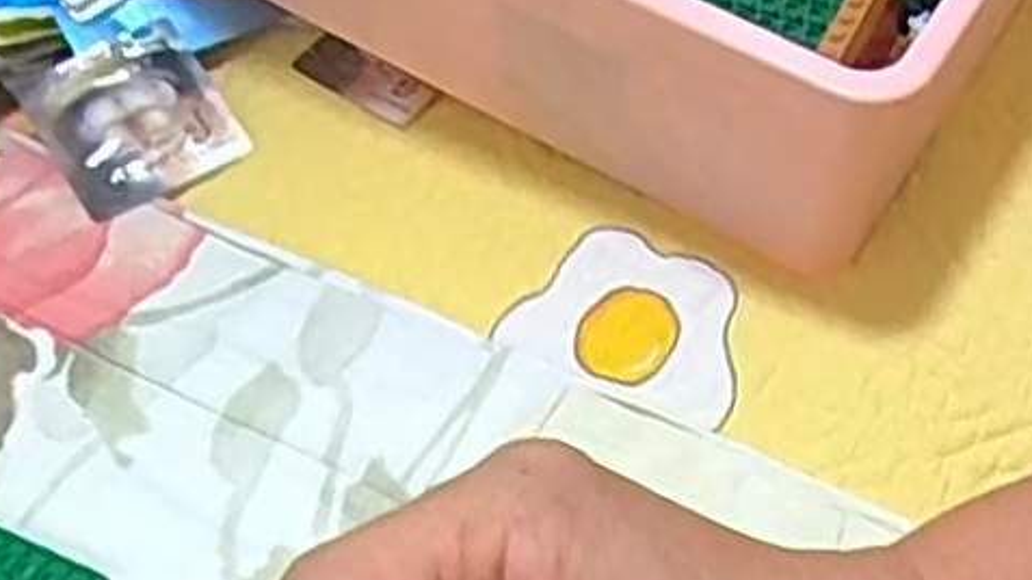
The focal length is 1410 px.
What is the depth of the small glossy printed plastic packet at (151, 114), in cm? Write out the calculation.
Edges: (58, 165), (211, 78)
True span ≈ 6.3 cm
Span in the image = sqrt((211 - 58)^2 + (165 - 78)^2) = 176 px
Distance = focal length * true span / span in the image = 1410 * 6.3 / 176 = 50.5 cm
